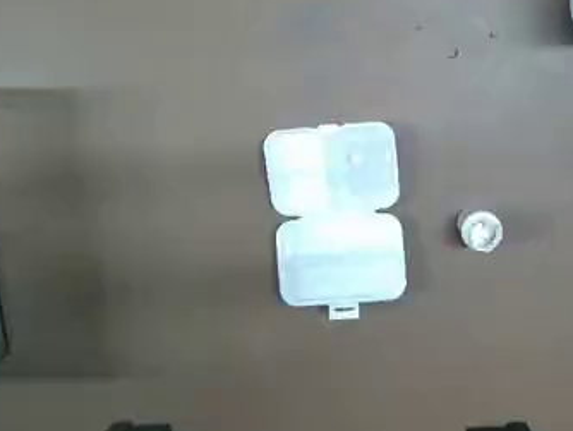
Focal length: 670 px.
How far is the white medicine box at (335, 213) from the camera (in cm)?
56.3
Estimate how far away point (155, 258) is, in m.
0.602
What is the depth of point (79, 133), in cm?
58.1
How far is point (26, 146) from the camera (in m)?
0.584
